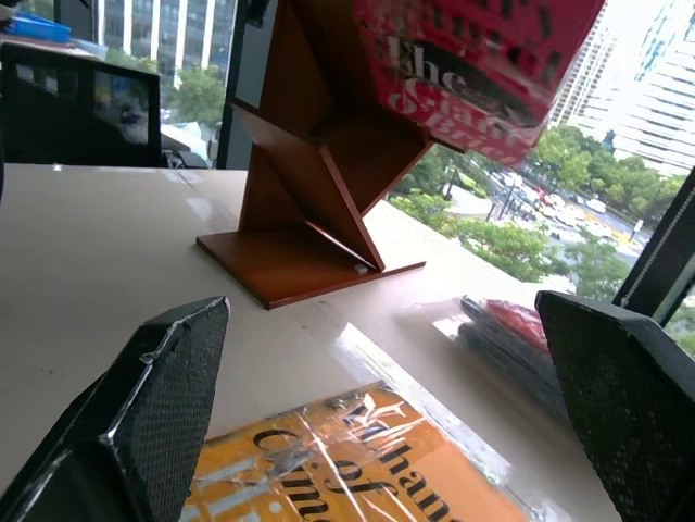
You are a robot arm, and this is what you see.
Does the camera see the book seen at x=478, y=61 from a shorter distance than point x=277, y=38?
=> Yes.
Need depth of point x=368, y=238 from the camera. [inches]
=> Roughly 17.4 inches.
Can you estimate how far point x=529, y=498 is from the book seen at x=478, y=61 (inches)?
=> Roughly 11.1 inches.
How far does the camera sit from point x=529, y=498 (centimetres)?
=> Roughly 26.4 centimetres.
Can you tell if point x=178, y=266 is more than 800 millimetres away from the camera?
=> No.
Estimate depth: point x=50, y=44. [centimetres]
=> Roughly 91.7 centimetres.
